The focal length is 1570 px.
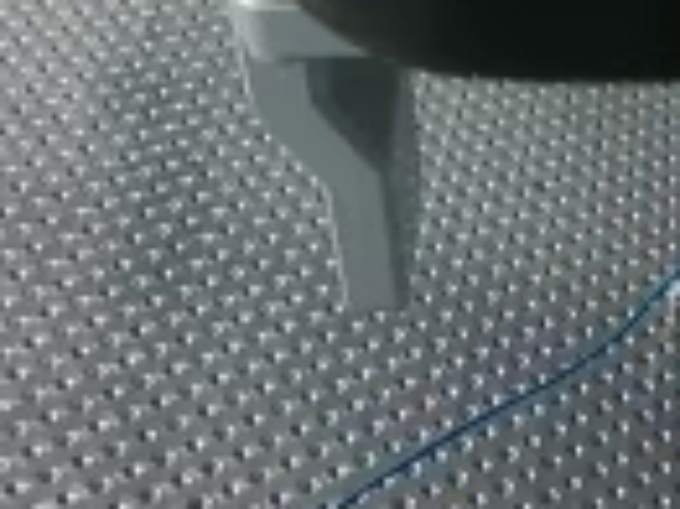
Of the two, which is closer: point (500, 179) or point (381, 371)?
point (381, 371)

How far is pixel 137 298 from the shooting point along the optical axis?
2.417 feet

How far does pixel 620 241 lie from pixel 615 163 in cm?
7.0

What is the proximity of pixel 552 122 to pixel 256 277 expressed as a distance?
223 millimetres

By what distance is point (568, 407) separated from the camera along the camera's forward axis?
713 millimetres

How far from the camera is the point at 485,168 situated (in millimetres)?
847

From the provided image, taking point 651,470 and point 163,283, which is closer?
point 651,470

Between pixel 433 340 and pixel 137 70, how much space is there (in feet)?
0.812

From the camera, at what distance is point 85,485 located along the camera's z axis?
0.649 meters

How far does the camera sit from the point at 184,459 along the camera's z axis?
66.6cm

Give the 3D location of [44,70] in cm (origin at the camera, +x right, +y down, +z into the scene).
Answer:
(-15.4, -9.8, 86.2)

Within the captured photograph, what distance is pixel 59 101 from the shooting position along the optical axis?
84.2 centimetres

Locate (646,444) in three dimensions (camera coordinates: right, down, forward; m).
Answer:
(0.137, 0.086, 0.700)

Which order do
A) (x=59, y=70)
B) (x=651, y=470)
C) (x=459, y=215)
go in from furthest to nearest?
(x=59, y=70) → (x=459, y=215) → (x=651, y=470)

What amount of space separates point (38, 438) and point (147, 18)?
324mm

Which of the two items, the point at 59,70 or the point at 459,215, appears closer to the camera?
the point at 459,215

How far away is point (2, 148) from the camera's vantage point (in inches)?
31.84

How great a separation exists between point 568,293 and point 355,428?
5.80 inches

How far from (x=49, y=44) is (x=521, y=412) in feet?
1.143

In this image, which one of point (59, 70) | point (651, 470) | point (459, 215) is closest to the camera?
point (651, 470)

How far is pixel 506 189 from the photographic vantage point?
0.833 meters

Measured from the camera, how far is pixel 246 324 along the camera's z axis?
73.1cm

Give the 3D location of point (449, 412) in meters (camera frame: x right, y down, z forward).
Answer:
(0.048, 0.071, 0.703)
